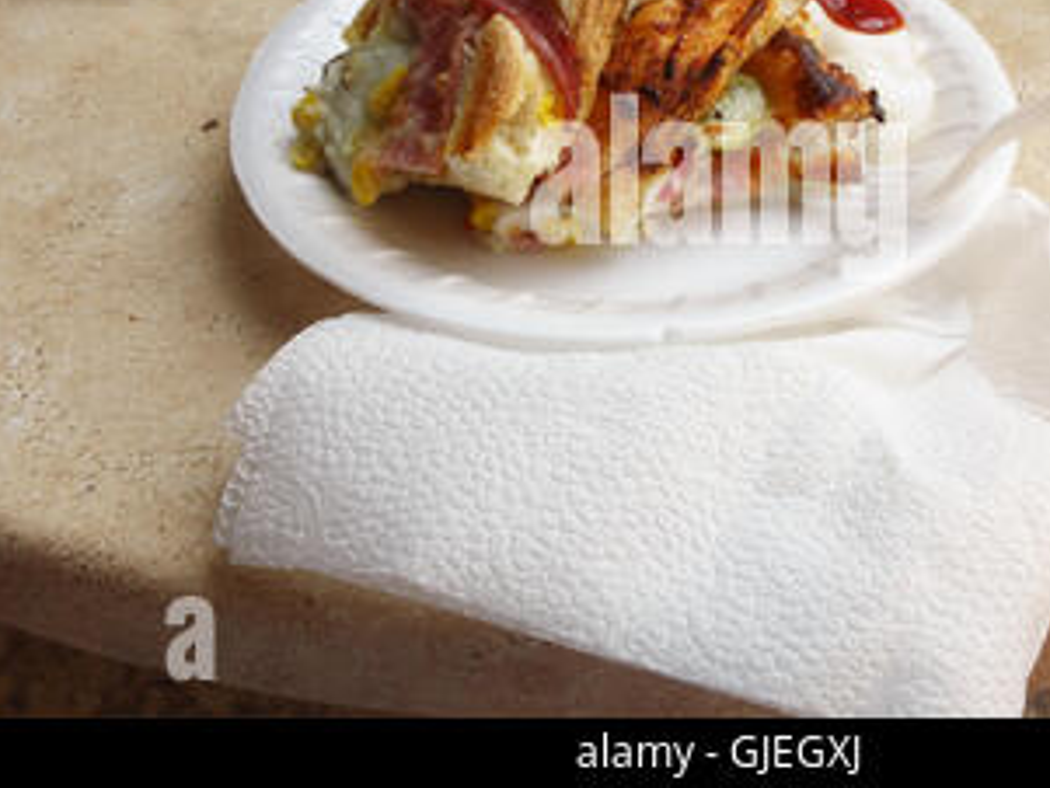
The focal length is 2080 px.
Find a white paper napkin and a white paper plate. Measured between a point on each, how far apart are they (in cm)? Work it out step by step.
White paper napkin: at (706, 486), depth ≈ 51.7 cm
White paper plate: at (601, 277), depth ≈ 60.2 cm
Gap across the image ≈ 5.9 cm
Depth gap = 60.2 − 51.7 = 8.5 cm
Distance = √(gap across the image² + depth gap²) = √(5.9² + 8.5²) = 10.3 cm
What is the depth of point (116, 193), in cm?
65.0
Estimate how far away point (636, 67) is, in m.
0.607
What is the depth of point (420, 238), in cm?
60.7
